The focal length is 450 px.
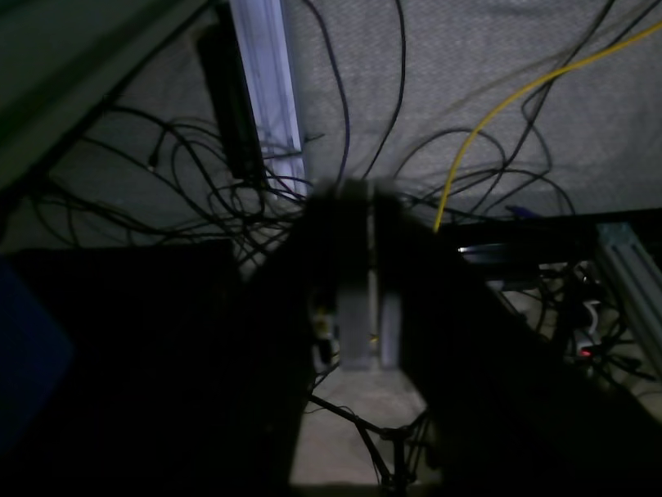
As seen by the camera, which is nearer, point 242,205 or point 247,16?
point 247,16

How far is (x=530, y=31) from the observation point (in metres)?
0.538

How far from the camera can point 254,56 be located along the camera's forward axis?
56.2 cm

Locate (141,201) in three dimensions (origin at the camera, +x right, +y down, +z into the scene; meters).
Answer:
(-0.304, -0.078, 0.753)

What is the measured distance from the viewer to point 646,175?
26.04 inches

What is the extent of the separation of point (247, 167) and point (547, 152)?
452 millimetres

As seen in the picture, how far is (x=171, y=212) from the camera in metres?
0.765

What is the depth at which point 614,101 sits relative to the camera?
1.935ft

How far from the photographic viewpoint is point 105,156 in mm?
700

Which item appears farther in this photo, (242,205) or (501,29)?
(242,205)

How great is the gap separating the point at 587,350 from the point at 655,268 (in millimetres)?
174

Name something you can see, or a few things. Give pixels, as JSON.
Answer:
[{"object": "yellow cable", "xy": [580, 64]}]

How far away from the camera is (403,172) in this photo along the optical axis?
0.688m

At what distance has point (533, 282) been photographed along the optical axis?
73.3 centimetres

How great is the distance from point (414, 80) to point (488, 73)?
3.92 inches

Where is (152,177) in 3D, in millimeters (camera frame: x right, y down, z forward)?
(-275, -111, 719)

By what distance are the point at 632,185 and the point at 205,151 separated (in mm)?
670
